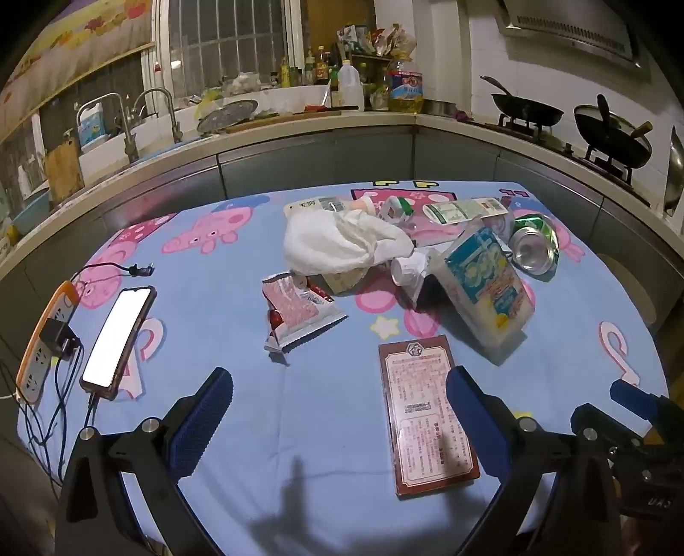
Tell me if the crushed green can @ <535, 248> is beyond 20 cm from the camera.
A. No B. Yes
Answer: B
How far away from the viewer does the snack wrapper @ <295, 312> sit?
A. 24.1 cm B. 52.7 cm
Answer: A
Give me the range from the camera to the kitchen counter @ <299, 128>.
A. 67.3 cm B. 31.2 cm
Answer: A
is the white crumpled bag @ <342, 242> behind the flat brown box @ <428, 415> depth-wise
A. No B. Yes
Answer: B
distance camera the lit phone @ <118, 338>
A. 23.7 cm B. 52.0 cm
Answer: A
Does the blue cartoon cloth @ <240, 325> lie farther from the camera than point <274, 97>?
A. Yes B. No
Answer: B
